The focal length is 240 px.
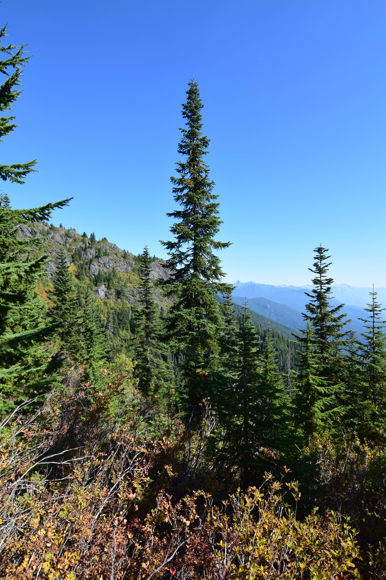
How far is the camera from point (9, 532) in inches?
128

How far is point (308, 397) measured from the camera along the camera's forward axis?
487 inches

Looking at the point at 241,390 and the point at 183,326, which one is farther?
the point at 183,326

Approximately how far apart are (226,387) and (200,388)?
149 inches

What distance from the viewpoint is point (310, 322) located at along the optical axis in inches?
573

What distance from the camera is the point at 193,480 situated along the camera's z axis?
237 inches

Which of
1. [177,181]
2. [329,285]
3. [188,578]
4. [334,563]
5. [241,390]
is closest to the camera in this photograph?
[334,563]

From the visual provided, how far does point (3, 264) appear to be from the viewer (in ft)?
19.5

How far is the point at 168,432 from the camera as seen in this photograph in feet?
25.1

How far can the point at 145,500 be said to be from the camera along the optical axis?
494 centimetres

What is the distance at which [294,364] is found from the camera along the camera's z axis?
13930mm

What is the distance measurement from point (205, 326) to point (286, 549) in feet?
27.0

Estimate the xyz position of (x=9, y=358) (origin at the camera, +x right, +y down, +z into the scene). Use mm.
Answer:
(-5317, 1986, 6938)

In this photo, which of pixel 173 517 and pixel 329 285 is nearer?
pixel 173 517

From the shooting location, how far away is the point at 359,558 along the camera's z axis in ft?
7.63

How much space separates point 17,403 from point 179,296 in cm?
724

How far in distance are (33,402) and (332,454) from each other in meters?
10.2

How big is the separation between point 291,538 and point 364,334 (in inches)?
575

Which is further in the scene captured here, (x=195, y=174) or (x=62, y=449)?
(x=195, y=174)

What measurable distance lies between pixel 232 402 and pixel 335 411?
32.9ft

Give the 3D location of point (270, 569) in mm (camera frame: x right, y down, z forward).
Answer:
(810, 2914, 2508)

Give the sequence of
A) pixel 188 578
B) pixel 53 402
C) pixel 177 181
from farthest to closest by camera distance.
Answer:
pixel 177 181, pixel 53 402, pixel 188 578

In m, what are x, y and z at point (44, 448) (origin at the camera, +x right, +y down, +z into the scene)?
(-4.12, 4.39, 6.66)
